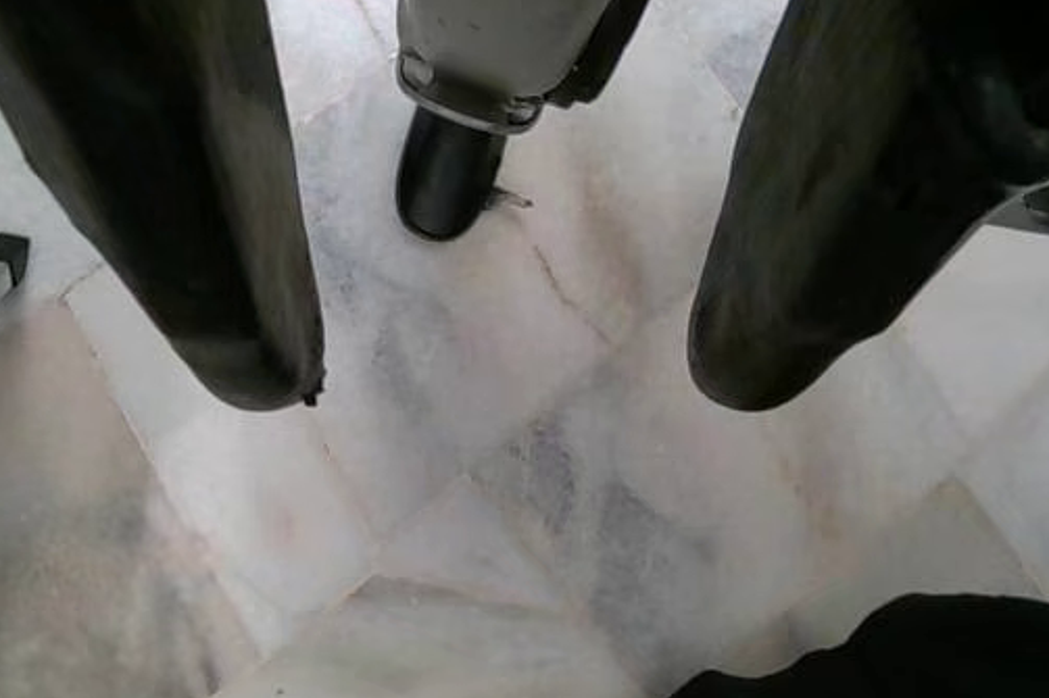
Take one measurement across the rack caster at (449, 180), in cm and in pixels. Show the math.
Physical size ≈ 7.0 cm
Edge pixels: (399, 164), (492, 195)
Size in the image = sqrt((492 - 399)^2 + (195 - 164)^2) = 98 px
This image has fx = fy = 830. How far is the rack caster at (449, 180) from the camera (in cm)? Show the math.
Depth = focal length * physical size / size in the image = 830 * 7.0 / 98 = 59.3 cm
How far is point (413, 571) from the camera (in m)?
0.661
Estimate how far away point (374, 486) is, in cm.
65.0
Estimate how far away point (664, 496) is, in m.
0.682
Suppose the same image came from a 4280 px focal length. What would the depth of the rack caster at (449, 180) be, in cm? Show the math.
Depth = focal length * physical size / size in the image = 4280 * 7.0 / 98 = 305.7 cm
